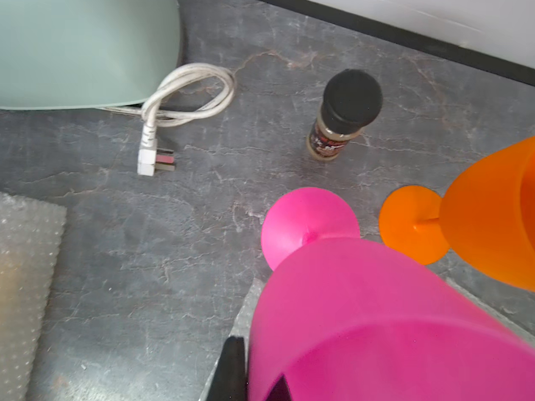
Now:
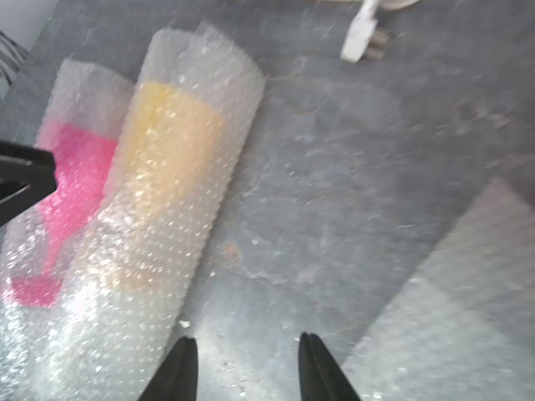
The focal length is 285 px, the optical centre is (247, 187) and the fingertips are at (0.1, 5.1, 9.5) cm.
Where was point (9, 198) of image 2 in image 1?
out of view
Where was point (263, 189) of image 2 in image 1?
[84, 310]
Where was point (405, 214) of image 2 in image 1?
[208, 307]
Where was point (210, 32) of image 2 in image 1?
out of view
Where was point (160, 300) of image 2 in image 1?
out of view
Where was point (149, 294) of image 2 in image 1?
out of view
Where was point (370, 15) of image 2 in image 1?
[151, 144]
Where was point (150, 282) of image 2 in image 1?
out of view
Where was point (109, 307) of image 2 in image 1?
out of view
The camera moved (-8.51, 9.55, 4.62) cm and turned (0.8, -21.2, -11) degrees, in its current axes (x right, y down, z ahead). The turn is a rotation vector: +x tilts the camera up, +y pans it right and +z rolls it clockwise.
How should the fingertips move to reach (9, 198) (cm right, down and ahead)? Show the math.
Same point in image 1: out of view, so can't triangulate
Depth: about 17.0 cm
Right of the camera = (x - centre x) * depth / focal length = (9 - 247) * 17.0 / 285 = -14.2 cm
Down from the camera = (y - centre y) * depth / focal length = (198 - 187) * 17.0 / 285 = 0.7 cm
From the fingertips = (right, down, depth) - fingertips = (-14.2, 0.7, 17.0) - (0.1, 5.1, 9.5) = (-14.3, -4.4, 7.5) cm
Between the fingers? no
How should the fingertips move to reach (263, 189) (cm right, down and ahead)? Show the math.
Same point in image 1: (84, 310)
Lens distortion: small, but non-square pixels can throw off triangulation
Depth: about 28.3 cm
Right of the camera = (x - centre x) * depth / focal length = (263 - 247) * 28.3 / 285 = 1.6 cm
Down from the camera = (y - centre y) * depth / focal length = (189 - 187) * 28.3 / 285 = 0.2 cm
From the fingertips = (right, down, depth) - fingertips = (1.6, 0.2, 28.3) - (0.1, 5.1, 9.5) = (1.5, -4.9, 18.8) cm
Between the fingers? no
